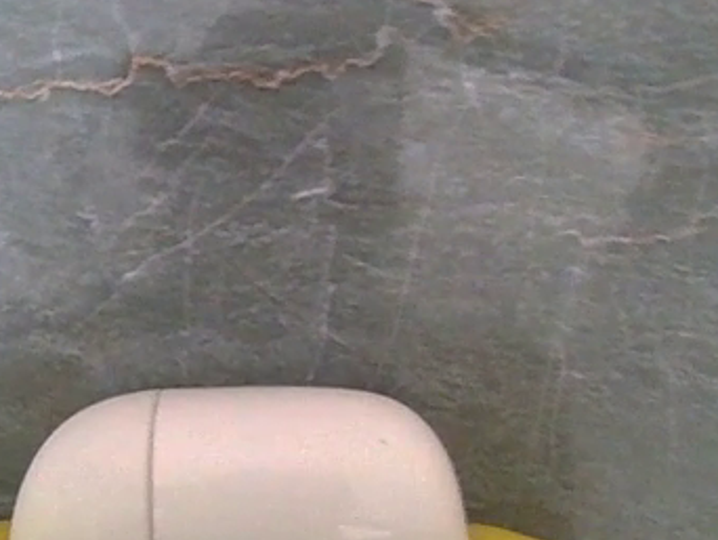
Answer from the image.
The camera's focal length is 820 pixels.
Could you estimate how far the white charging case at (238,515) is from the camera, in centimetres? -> From the viewpoint of this photo, the white charging case at (238,515) is 7.4 cm away.
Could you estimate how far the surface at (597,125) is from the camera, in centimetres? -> From the viewpoint of this photo, the surface at (597,125) is 9.0 cm away.
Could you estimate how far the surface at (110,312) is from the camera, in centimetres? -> From the viewpoint of this photo, the surface at (110,312) is 8.7 cm away.
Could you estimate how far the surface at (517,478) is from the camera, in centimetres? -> From the viewpoint of this photo, the surface at (517,478) is 9.6 cm away.
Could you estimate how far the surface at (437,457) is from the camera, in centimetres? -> From the viewpoint of this photo, the surface at (437,457) is 8.3 cm away.
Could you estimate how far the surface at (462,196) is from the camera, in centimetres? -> From the viewpoint of this photo, the surface at (462,196) is 9.0 cm away.
